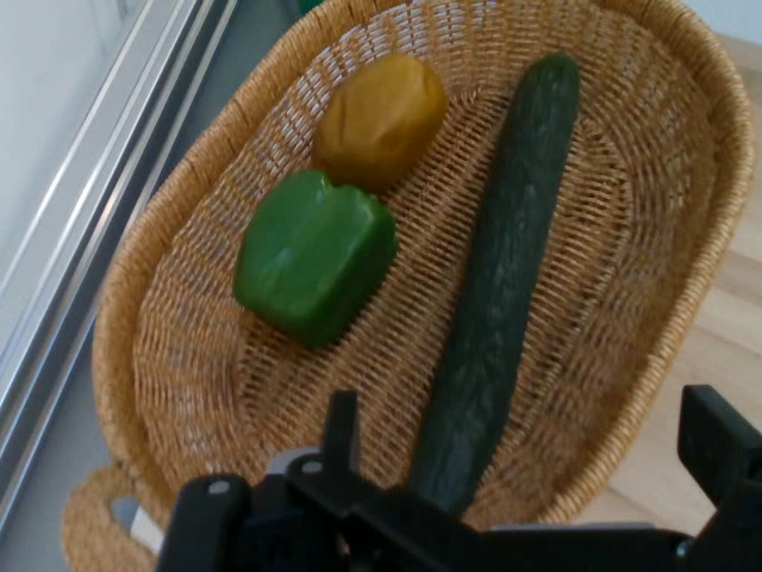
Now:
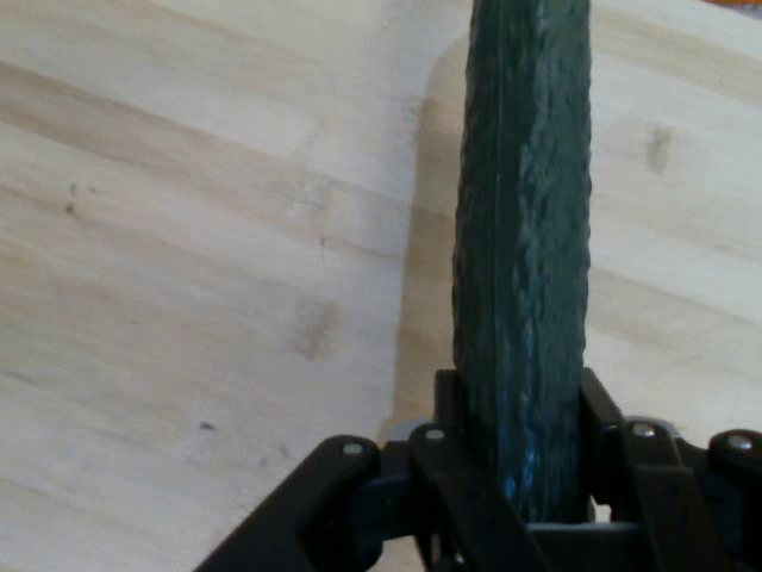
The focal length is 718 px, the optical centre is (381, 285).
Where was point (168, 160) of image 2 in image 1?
out of view
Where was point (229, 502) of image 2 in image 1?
out of view
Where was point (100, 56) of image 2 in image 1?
out of view
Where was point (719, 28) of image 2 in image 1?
out of view
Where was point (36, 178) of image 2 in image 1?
out of view
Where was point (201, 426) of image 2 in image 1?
out of view
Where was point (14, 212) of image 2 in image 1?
out of view
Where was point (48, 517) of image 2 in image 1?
out of view
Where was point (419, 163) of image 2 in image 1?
out of view
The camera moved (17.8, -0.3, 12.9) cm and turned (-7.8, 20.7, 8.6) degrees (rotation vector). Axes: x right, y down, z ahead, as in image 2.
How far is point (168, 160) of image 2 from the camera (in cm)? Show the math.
Match in image 1: out of view, so can't triangulate
Depth by eye: about 26.6 cm
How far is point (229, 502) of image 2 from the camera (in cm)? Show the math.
Match in image 1: out of view, so can't triangulate
Depth by eye: about 23.0 cm
